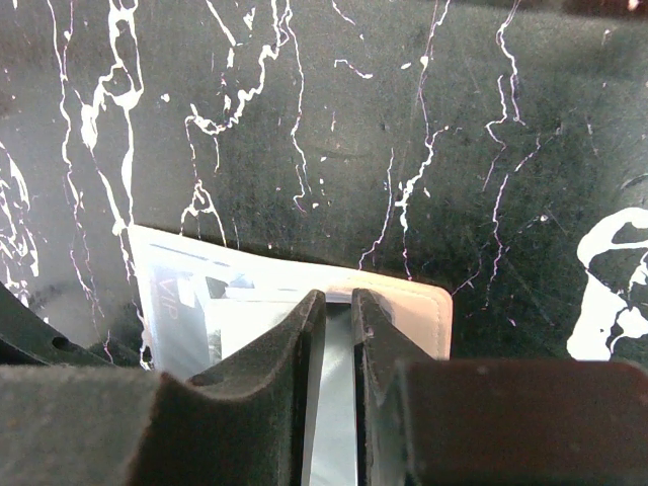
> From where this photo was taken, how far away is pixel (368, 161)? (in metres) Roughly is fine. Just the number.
0.14
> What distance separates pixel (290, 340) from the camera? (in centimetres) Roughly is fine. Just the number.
10
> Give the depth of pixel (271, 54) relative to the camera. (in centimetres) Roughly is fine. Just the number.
14
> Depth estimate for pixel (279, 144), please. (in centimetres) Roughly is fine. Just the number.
15
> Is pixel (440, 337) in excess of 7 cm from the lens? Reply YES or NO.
YES
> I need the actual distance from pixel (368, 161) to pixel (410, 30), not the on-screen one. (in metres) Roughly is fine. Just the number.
0.04
